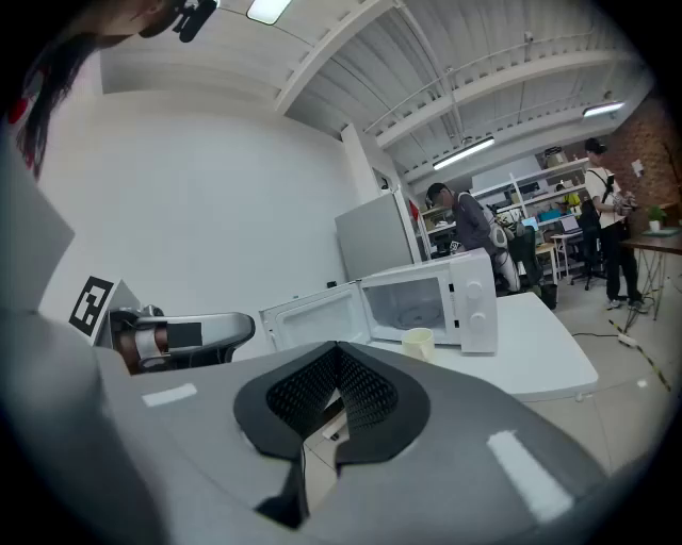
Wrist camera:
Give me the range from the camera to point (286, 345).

About 15.0 inches.

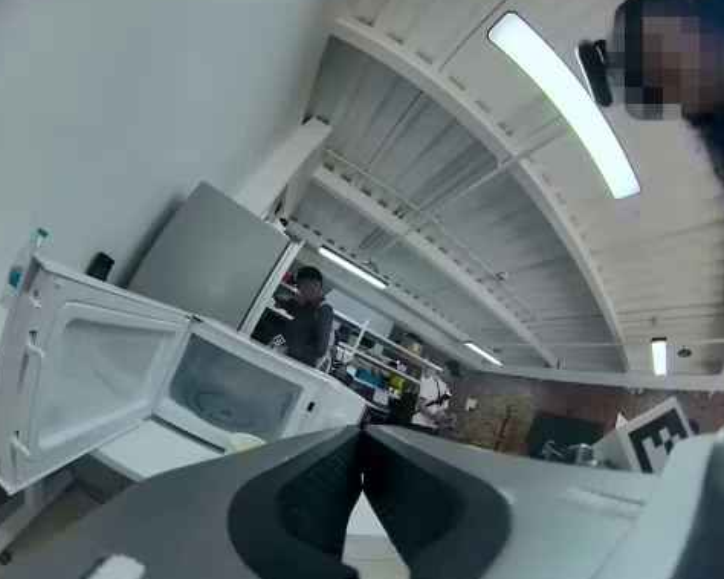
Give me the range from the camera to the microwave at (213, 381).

About 23.2 inches.

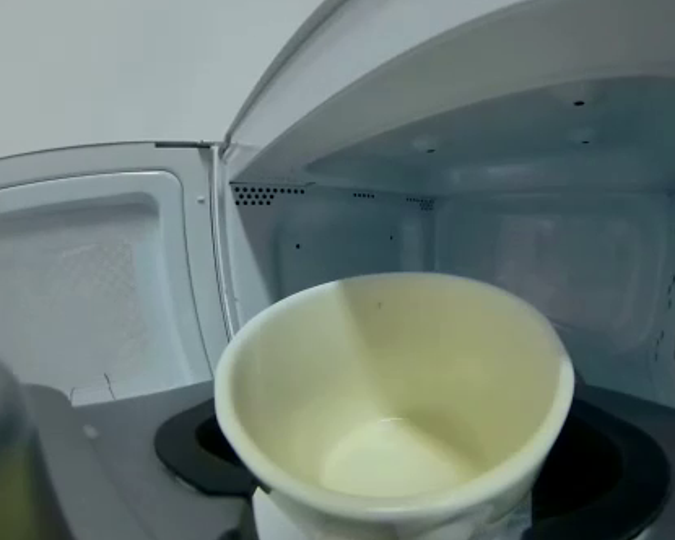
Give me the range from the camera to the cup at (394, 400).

About 4.4 inches.

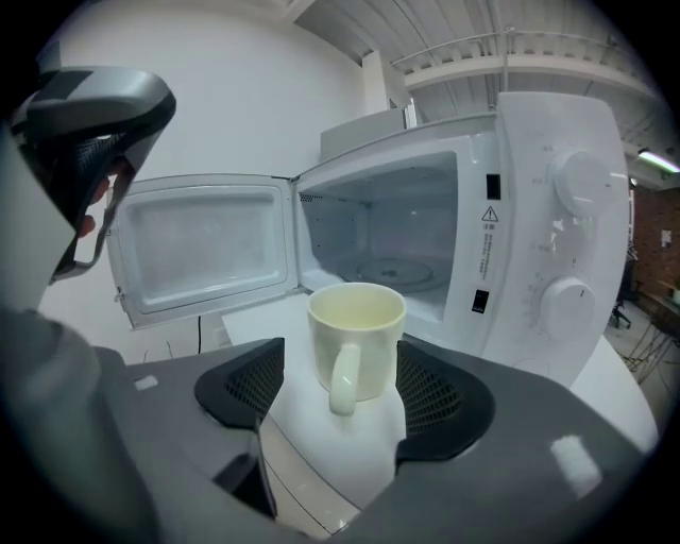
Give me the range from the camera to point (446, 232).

About 13.5 inches.

